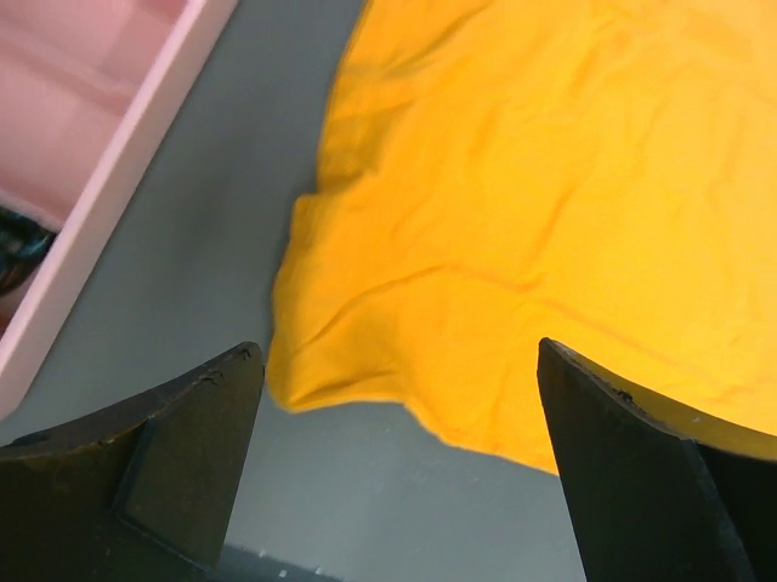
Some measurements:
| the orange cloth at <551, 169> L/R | right |
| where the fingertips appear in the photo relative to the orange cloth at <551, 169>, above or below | below |
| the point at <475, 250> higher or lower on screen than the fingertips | higher |
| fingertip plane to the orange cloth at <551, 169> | 19.4 cm |
